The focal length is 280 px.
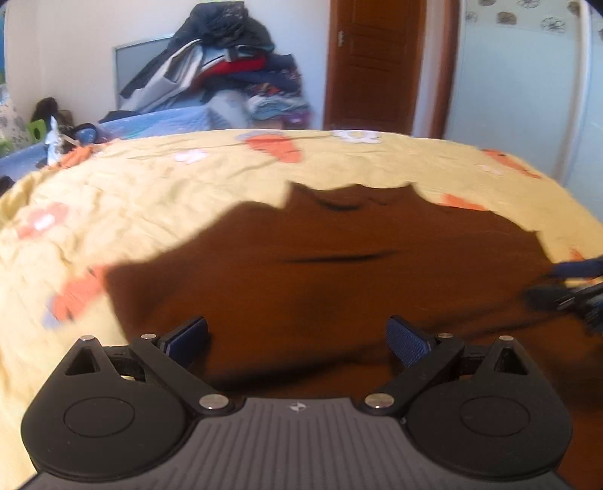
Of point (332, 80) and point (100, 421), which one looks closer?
point (100, 421)

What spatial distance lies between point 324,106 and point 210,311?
7.816 ft

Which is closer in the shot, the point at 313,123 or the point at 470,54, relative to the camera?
the point at 470,54

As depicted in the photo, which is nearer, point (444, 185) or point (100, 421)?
point (100, 421)

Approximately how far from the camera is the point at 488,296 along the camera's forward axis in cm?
19.1

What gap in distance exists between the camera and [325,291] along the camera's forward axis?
18.8 centimetres

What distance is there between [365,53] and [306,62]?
527mm

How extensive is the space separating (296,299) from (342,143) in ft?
1.282

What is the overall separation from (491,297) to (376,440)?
0.204 m

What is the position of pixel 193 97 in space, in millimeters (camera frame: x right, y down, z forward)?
(-641, -961, 1494)

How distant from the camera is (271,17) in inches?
63.97

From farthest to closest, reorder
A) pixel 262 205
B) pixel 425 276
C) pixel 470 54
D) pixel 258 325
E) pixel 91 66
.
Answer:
pixel 91 66 → pixel 470 54 → pixel 262 205 → pixel 425 276 → pixel 258 325

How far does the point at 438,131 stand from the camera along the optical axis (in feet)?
4.285

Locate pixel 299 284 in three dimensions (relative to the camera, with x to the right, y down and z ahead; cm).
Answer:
(0.2, 2.3, 19.1)

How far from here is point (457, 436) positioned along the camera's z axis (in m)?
0.042

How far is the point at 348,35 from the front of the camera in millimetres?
1798

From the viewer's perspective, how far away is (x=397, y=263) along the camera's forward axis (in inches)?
8.71

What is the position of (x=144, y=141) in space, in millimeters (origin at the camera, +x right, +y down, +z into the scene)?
(-325, -234, 508)

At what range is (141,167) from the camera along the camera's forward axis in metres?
0.381

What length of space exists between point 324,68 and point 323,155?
2051 millimetres

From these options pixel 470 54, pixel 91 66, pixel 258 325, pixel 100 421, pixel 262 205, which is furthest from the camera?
pixel 91 66

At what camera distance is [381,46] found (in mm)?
1883

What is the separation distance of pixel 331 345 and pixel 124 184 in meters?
0.348
